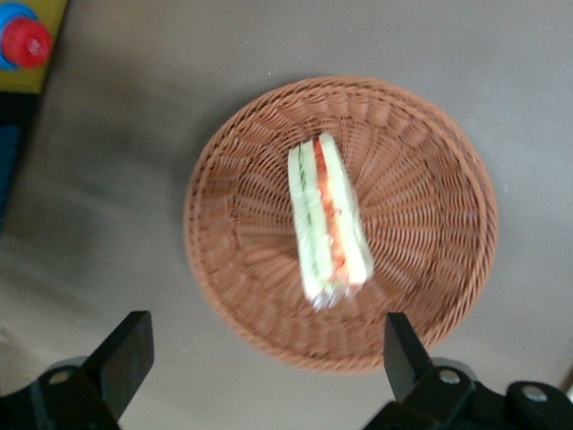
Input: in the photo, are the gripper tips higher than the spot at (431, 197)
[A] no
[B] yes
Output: A
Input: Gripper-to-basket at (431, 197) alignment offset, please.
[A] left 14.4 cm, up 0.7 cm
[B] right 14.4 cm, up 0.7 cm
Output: B
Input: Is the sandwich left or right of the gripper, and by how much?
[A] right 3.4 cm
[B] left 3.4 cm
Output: A
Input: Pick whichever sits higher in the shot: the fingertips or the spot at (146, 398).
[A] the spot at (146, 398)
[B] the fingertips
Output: B
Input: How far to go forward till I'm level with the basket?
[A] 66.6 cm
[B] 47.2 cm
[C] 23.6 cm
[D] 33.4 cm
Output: C
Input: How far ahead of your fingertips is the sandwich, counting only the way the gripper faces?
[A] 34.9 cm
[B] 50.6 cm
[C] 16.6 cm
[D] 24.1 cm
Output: C
